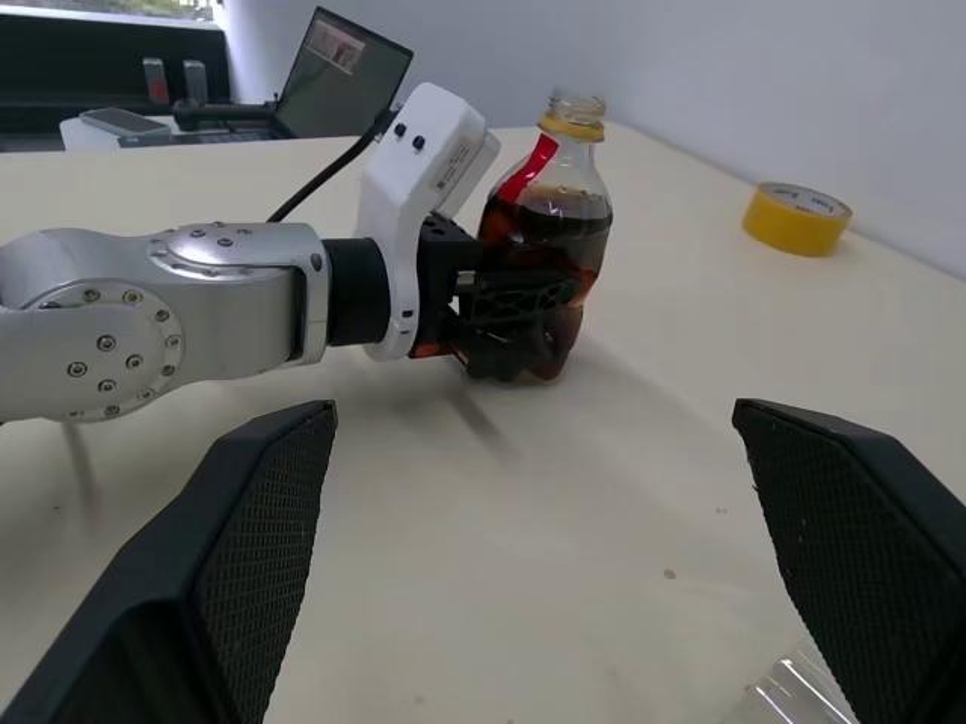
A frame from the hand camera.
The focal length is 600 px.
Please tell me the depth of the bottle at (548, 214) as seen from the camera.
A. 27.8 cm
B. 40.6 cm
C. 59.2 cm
A. 27.8 cm
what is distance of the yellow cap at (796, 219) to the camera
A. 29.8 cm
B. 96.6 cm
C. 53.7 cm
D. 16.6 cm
C. 53.7 cm
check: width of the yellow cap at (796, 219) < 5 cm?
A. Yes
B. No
B. No
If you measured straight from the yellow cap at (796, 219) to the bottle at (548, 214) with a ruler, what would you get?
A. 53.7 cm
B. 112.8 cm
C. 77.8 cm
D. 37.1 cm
D. 37.1 cm
